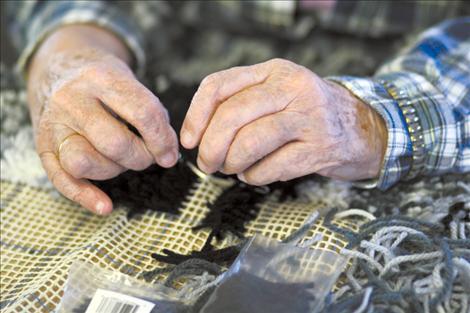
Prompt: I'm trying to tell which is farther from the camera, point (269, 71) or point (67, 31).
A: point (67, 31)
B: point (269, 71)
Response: A

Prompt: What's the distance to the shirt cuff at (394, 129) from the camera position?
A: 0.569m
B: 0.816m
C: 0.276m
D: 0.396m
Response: A

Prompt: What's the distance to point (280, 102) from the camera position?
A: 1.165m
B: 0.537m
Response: B

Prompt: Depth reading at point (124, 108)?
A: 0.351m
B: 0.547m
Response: B

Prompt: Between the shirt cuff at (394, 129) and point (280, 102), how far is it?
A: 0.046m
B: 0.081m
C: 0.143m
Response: B

